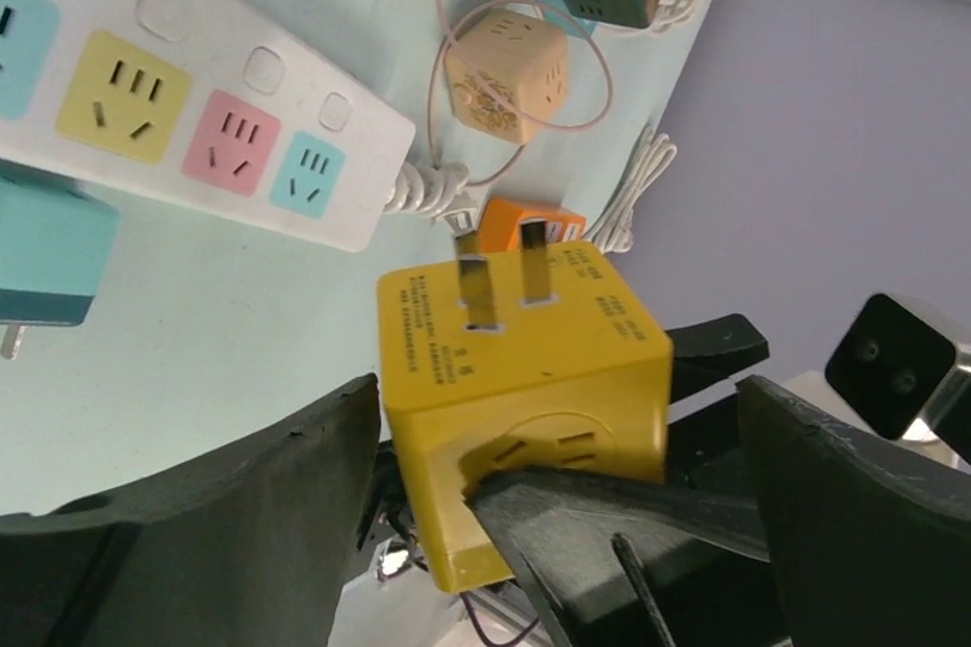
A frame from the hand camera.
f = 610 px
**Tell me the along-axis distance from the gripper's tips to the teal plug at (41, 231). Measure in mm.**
59

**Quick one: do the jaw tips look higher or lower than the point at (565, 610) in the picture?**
higher

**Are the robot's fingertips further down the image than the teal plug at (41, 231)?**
yes

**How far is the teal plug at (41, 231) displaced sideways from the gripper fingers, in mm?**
left by 163

